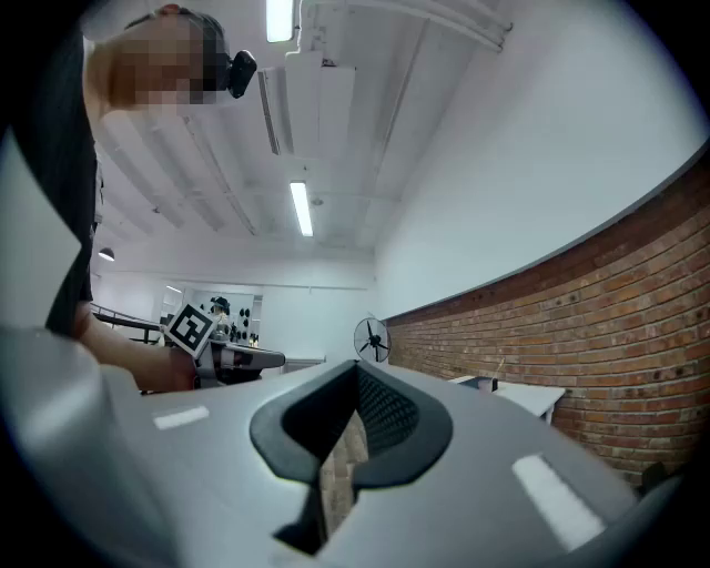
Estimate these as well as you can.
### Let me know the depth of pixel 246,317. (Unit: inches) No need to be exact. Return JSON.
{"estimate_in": 128}

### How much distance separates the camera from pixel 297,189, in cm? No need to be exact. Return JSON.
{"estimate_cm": 188}

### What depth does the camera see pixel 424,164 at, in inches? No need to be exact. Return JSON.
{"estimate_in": 63}

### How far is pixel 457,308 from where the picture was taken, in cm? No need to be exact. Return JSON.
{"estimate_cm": 136}

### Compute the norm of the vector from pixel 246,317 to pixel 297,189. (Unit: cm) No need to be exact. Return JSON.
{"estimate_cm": 294}

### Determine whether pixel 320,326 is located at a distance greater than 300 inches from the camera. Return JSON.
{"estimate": false}

